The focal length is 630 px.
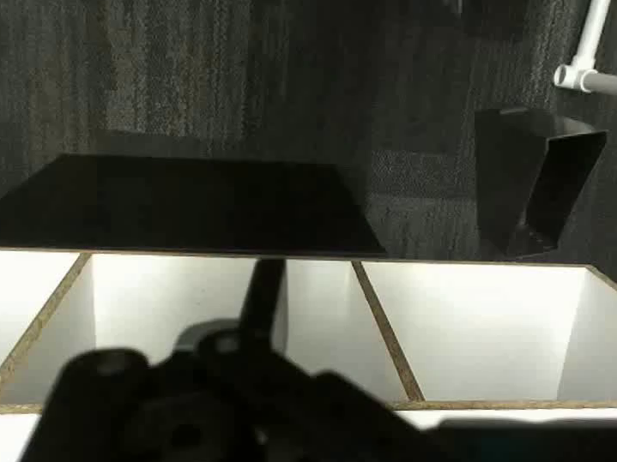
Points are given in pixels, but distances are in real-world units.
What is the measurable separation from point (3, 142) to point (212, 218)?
1.681ft

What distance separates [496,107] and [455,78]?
0.101 metres

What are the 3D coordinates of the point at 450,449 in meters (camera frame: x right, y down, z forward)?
(0.018, 0.028, 0.080)

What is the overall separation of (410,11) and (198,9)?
1.206ft

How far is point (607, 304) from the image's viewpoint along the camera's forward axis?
70.0 centimetres

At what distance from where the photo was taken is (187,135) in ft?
3.774

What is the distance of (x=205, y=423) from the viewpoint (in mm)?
115

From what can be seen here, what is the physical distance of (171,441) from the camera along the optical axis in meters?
0.115

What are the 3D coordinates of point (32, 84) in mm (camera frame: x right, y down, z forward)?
(-471, -251, 1108)

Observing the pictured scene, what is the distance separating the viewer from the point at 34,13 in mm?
1070

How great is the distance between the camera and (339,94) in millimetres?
1144

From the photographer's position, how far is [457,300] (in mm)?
751

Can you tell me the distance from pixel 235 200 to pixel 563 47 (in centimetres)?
68.5

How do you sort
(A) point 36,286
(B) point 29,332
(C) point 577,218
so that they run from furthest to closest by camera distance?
(C) point 577,218 → (A) point 36,286 → (B) point 29,332

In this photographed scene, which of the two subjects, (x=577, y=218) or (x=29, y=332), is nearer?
(x=29, y=332)

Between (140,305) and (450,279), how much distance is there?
360 millimetres

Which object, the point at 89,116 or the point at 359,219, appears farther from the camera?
the point at 89,116

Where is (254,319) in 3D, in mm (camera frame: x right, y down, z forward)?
(-11, 18, 126)

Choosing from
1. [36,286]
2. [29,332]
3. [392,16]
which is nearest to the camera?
[29,332]

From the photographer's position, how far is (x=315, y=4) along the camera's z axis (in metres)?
1.091

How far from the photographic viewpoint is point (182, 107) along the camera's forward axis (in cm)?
113.4

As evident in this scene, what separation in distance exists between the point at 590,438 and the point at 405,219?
3.760 feet

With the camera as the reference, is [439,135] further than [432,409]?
Yes
